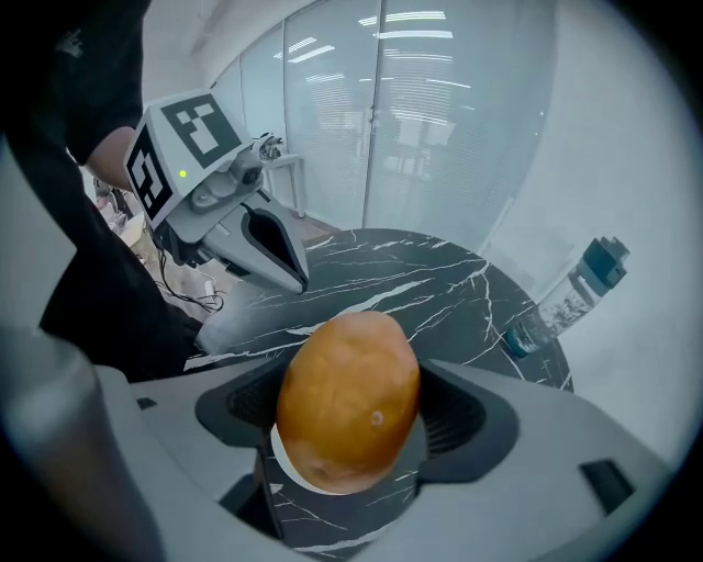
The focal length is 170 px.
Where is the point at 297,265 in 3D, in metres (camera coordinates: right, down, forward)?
(-0.054, -0.015, 0.165)

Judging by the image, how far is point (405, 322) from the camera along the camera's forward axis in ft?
0.930

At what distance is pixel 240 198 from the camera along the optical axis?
12.4 cm

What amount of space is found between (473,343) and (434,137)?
1.299m

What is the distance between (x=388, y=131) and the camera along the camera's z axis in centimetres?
99.9

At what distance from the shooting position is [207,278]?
4.616 ft

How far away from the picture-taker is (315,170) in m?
1.568

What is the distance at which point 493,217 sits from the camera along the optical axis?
0.922m

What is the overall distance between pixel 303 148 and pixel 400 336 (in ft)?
6.776

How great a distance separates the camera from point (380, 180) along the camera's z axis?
128.7cm

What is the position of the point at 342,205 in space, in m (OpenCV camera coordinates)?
(-0.080, -0.779, 1.656)

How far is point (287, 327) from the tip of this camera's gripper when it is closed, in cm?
19.0

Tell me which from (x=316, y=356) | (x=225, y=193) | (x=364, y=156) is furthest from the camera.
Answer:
(x=364, y=156)

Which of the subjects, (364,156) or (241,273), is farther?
(364,156)

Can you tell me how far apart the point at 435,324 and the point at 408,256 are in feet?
0.643

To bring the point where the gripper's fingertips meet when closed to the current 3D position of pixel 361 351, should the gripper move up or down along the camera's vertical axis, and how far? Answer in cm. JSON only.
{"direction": "up", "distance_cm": 2.4}

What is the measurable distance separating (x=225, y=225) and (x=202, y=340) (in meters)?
0.253

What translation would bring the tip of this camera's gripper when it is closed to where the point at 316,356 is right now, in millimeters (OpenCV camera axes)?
(-7, -20, -40)

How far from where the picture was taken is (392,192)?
1.294m

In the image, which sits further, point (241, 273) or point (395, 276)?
point (395, 276)

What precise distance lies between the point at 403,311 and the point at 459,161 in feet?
3.970

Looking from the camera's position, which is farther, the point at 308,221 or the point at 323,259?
the point at 308,221

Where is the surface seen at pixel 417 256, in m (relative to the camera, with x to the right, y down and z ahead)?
(0.180, -0.062, 0.417)

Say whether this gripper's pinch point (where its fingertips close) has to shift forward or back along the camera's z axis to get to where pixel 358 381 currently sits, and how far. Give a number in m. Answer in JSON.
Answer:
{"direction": "back", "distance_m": 0.051}

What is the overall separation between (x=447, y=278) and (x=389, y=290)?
0.161 metres

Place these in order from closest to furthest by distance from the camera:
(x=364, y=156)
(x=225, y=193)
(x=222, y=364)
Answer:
1. (x=225, y=193)
2. (x=222, y=364)
3. (x=364, y=156)

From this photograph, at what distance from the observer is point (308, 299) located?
309 mm
